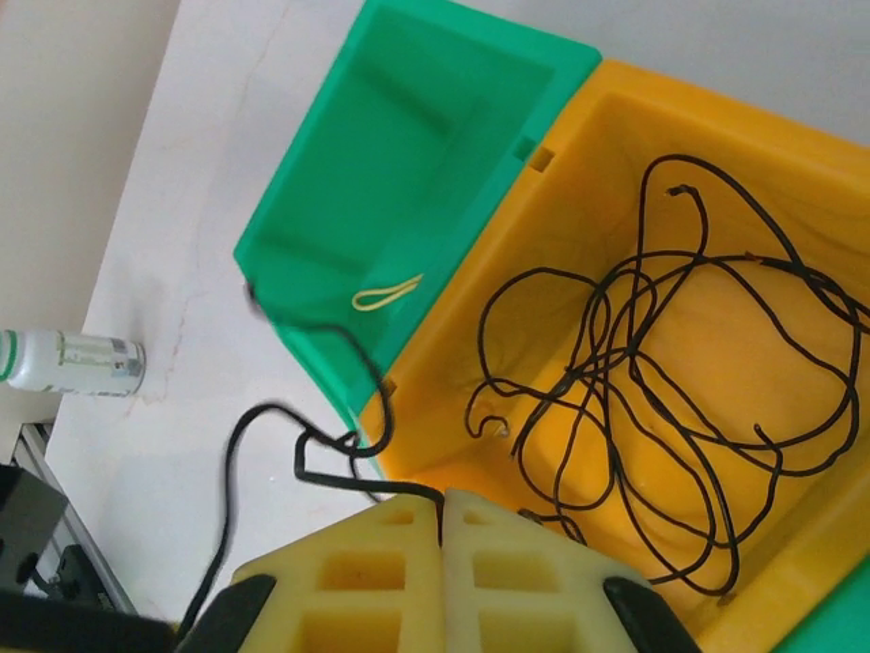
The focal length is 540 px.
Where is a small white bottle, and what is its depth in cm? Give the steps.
Position in the image: (44, 361)
Endpoints: (69, 392), (74, 333)
Apparent size = √((74 - 69)² + (392 - 333)²) = 59 px
Real size ≈ 4.6 cm
Depth = focal length · real size / apparent size = 540 · 4.6 / 59 = 42.1 cm
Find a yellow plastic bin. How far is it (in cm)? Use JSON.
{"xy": [566, 216], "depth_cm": 17.4}
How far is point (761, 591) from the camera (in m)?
0.112
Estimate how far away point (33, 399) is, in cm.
61.8
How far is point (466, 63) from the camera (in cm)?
21.4
